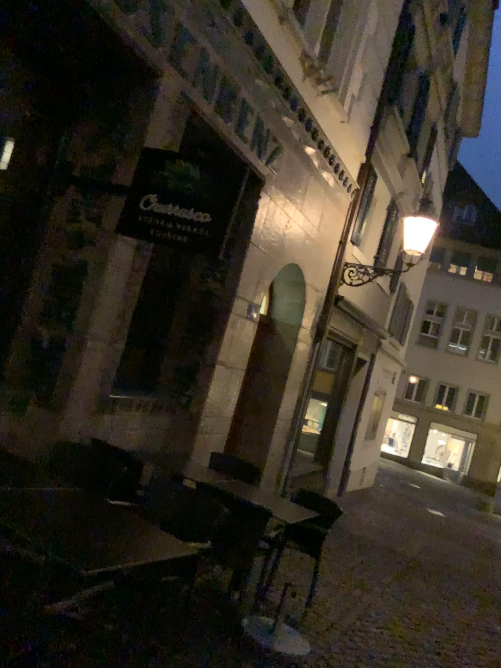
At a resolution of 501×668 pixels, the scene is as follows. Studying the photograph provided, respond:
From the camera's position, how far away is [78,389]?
12.3 ft

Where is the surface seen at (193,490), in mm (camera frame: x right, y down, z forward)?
(-324, 938, 3154)

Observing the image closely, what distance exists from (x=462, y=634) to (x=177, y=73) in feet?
16.2

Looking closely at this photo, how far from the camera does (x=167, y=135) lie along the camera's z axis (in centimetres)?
392

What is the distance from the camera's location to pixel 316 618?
3.99 metres

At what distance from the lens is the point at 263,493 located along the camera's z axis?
423 centimetres

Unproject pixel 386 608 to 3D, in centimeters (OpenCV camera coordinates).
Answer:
(115, 237, 465)

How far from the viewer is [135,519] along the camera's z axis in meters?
2.36

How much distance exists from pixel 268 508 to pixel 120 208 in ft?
7.47

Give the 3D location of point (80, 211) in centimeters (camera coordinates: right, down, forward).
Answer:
(-116, -79, 379)

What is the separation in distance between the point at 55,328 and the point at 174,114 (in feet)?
5.74

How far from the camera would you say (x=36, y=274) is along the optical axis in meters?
3.79

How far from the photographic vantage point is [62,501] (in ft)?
7.52

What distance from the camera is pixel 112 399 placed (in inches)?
176

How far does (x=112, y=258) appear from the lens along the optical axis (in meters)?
3.73
